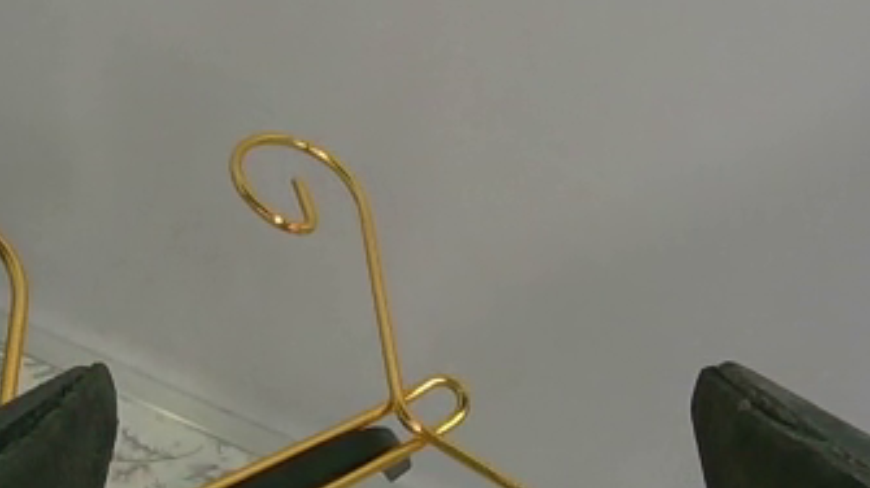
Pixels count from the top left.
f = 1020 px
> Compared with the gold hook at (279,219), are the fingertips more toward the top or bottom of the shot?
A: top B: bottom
B
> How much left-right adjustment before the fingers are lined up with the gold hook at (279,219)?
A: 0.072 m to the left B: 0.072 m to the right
A
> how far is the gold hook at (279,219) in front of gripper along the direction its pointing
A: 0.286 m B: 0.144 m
A
